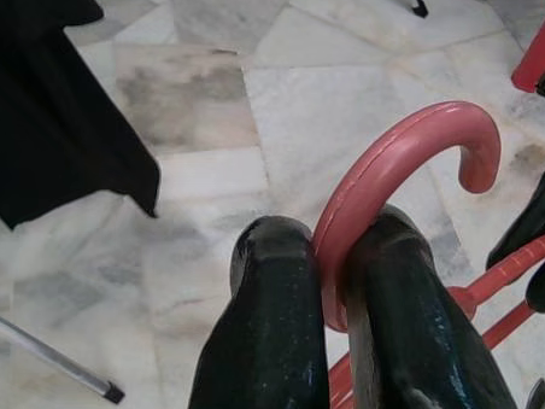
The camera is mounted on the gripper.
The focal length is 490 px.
distance from camera to the surface at <122, 408> (cm)? Reply in plain English.
Its depth is about 83.0 centimeters.
distance from camera to the surface at <162, 168> (cm)? Reply in plain English.
Its depth is about 104.5 centimeters.
distance from camera to the surface at <240, 64> (cm)? Reply in plain English.
Its depth is about 115.2 centimeters.
distance from camera to the surface at <540, 226> (cm)? Reply in plain English.
Its depth is about 19.7 centimeters.
distance from camera to the surface at <414, 139> (cm)? Reply in plain English.
Its depth is about 8.2 centimeters.
distance from camera to the surface at <410, 141> (cm)? Reply in plain English.
Its depth is about 8.1 centimeters.
Guess how far the surface at <470, 221> is from the lens. (Unit: cm) Reply in plain English.
The depth is 90.1 centimeters.
